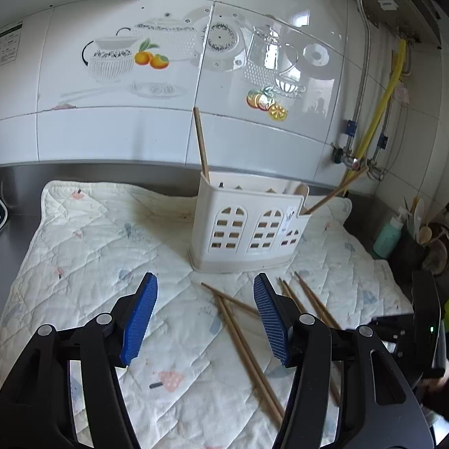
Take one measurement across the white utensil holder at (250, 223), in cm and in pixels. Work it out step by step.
Physical span ≈ 15.6 cm
Edge pixels: (244, 270), (258, 176)
Apparent span = √((258 - 244)² + (270 - 176)²) = 95 px
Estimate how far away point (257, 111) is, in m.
0.384
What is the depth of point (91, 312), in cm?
22.5
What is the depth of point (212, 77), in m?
0.332
